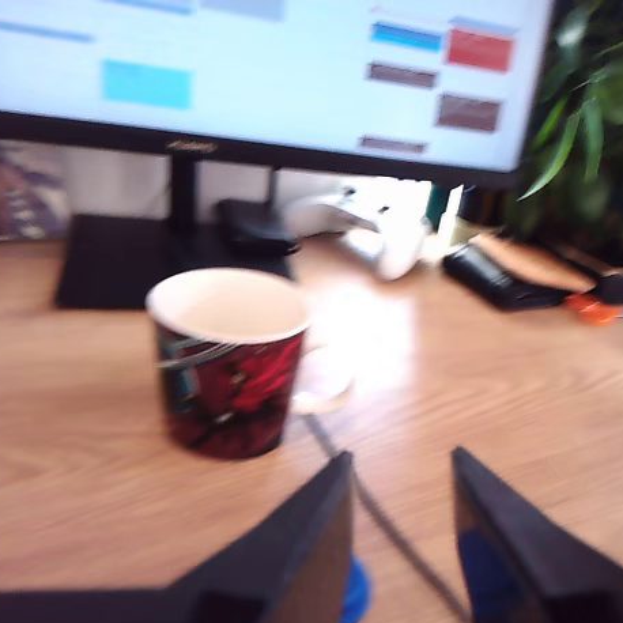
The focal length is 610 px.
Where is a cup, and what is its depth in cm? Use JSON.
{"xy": [231, 358], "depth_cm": 28.5}
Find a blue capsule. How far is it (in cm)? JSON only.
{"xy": [357, 599], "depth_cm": 21.6}
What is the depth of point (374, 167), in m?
0.492
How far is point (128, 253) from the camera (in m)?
0.511
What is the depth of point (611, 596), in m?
0.057
